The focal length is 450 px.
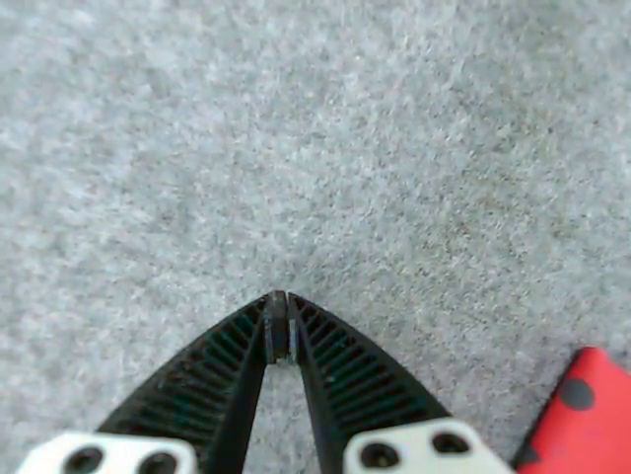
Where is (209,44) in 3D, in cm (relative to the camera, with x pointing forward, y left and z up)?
(12.5, 2.6, 5.2)

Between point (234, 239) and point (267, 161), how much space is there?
0.081ft

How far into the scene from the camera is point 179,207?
128 mm

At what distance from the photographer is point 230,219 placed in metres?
0.131

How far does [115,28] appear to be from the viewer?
0.396ft

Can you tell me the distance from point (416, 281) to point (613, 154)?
0.078 metres

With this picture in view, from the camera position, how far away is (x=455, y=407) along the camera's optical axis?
0.493 feet

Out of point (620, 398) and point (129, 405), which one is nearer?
point (129, 405)

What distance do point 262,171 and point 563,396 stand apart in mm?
124

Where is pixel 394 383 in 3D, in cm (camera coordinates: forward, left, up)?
(8.8, -1.8, -3.0)

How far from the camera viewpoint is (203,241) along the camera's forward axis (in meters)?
0.130

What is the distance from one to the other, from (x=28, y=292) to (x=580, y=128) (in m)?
0.173

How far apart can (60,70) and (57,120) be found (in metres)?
0.013

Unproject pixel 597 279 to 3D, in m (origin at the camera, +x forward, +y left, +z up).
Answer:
(0.152, -0.099, -0.016)

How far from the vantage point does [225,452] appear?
0.079 m

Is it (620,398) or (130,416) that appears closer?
(130,416)

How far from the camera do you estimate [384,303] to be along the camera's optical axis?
0.464 ft

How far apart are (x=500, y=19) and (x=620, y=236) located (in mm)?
83

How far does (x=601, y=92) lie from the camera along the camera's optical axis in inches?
5.63

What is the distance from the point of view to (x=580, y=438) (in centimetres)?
14.4

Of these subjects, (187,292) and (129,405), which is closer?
(129,405)
